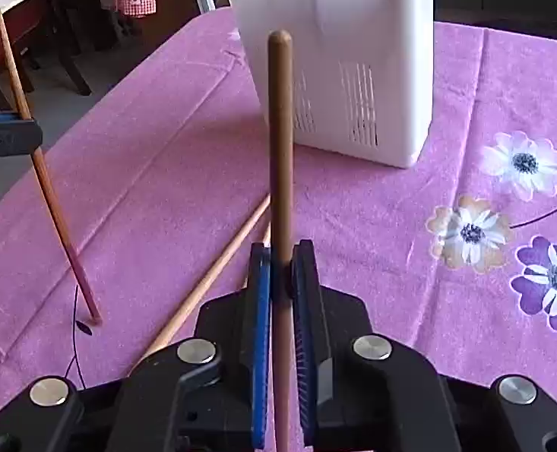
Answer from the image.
[request] Give the depth of the surface at (166, 69) relative to the camera.
[reply] 0.528 m
[request] Give the depth of the surface at (516, 286) relative to the camera.
[reply] 0.276 m
[request] Give the depth of the surface at (351, 55) relative to the camera.
[reply] 0.293 m
